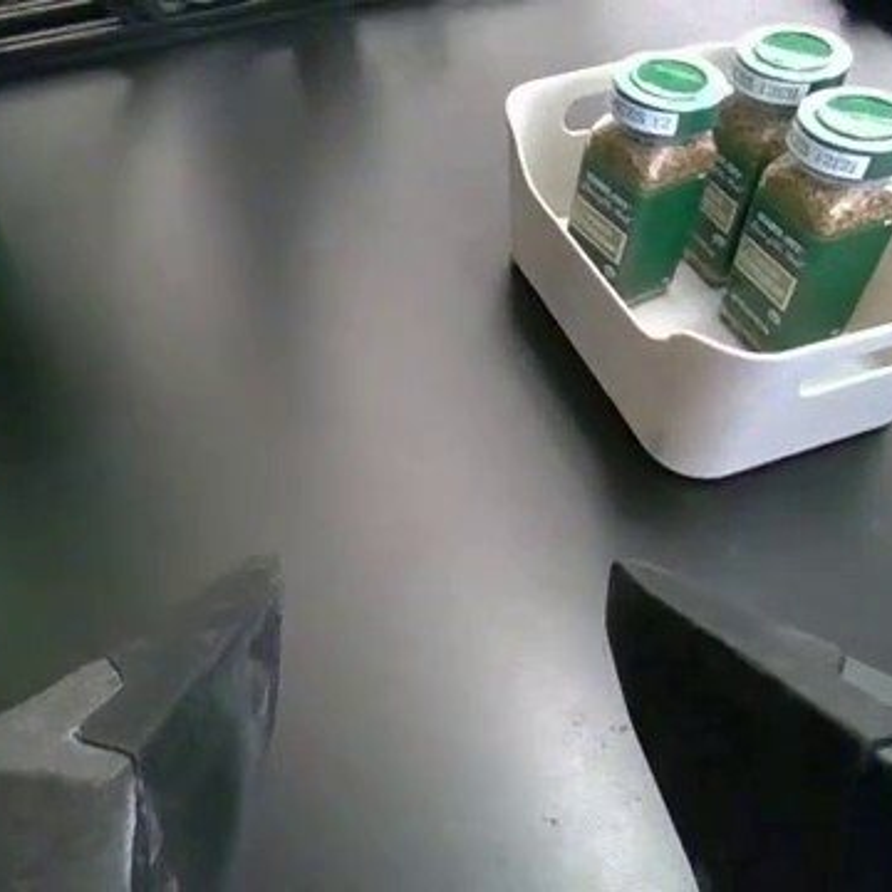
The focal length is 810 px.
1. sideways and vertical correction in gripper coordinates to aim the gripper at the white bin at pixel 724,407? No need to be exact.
Move the gripper 0.12 metres right and 0.03 metres down.
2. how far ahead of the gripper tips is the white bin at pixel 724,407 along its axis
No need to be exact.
Something like 0.18 metres.
